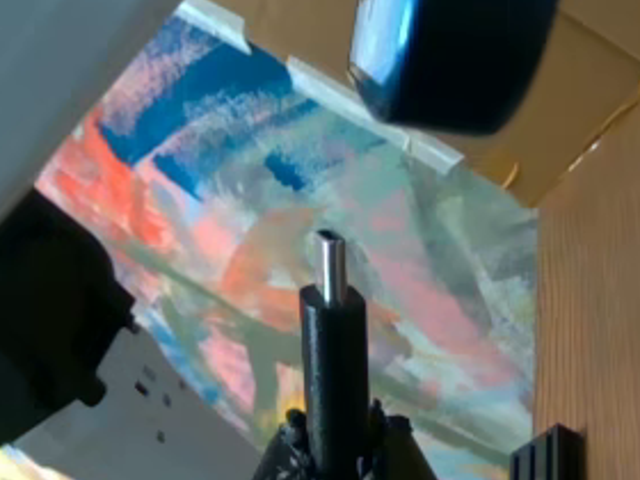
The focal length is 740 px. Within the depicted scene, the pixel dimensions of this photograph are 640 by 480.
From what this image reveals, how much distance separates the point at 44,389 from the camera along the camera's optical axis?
12.29 inches

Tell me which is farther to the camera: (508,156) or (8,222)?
(508,156)

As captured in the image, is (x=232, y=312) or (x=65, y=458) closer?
(x=65, y=458)

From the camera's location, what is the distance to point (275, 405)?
4.273 ft

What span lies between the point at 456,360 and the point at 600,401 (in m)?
0.541

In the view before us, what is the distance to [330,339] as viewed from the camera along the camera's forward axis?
85 millimetres

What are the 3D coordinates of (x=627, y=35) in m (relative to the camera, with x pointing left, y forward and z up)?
(-0.301, 0.718, 0.201)

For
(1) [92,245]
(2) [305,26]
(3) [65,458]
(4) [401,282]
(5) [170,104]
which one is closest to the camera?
(3) [65,458]

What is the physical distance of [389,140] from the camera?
2.933ft

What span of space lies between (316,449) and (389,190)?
0.867 m

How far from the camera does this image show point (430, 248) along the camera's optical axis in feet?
3.229

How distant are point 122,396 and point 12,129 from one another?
13.2cm

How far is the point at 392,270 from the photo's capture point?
40.52 inches

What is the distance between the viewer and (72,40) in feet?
0.791

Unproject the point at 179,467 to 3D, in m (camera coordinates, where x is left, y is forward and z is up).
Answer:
(0.065, 0.349, -0.106)

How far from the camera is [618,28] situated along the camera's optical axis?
71.6 centimetres

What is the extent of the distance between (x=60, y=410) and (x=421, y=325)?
0.810 m

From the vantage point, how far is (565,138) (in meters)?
0.813

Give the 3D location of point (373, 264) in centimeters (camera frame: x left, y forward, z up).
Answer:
(-7.4, 102.9, -3.2)

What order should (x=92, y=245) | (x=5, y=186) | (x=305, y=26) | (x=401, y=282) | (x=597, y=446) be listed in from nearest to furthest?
(x=5, y=186)
(x=92, y=245)
(x=597, y=446)
(x=305, y=26)
(x=401, y=282)

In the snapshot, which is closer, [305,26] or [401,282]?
[305,26]

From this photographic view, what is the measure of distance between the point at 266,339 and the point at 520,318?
0.403 metres

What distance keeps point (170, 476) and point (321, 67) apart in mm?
580
